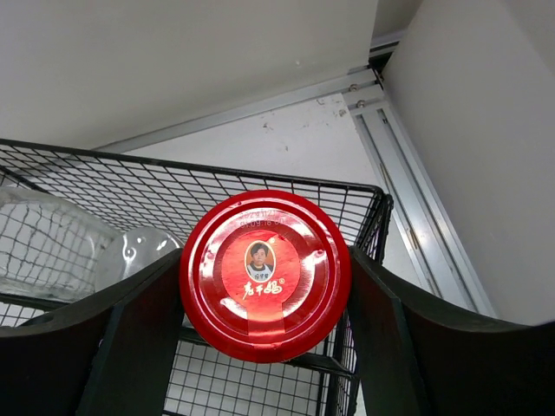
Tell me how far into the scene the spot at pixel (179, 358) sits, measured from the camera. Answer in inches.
14.1 inches
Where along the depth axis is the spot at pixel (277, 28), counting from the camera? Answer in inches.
15.7 inches
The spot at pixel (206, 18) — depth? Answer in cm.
36.0 centimeters
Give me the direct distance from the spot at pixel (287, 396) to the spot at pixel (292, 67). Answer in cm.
39.8 centimeters
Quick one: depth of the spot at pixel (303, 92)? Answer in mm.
483 millimeters
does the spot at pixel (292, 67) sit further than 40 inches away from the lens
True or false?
False
